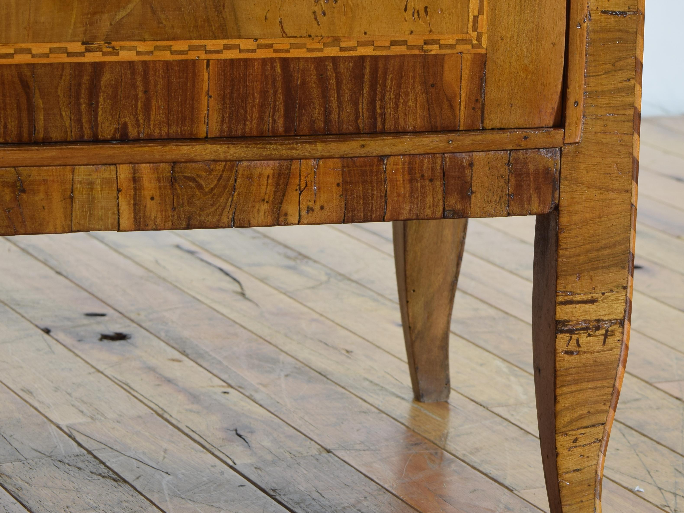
Which is farther from the spot the photo was taken from, the rear tapered leg seen at (428,298) or the cabriole front leg seen at (579,372)? Answer: The rear tapered leg.
Which is farther from the spot the photo was taken from, the surface at (227,412) or the surface at (174,101)? Answer: The surface at (227,412).
Which is farther from the spot the photo was taken from, the surface at (214,133) or the surface at (275,472)? Answer: The surface at (275,472).
